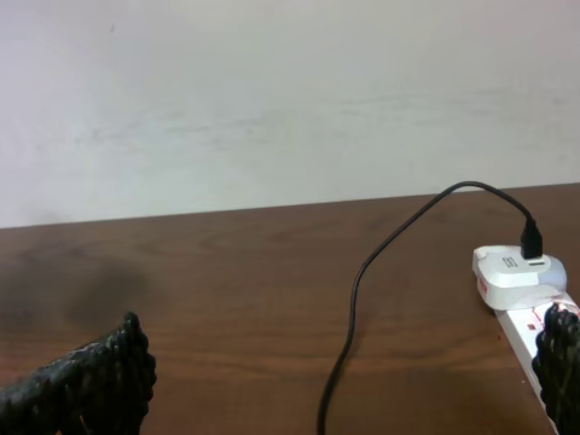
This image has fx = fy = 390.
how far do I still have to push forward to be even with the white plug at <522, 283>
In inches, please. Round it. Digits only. 8
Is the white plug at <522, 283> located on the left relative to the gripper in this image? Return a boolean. False
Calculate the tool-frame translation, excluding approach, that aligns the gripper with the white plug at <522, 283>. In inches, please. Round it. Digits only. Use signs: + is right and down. (6, 5)
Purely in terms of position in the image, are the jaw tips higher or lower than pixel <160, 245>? Lower
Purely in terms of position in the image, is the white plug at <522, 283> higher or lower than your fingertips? Higher
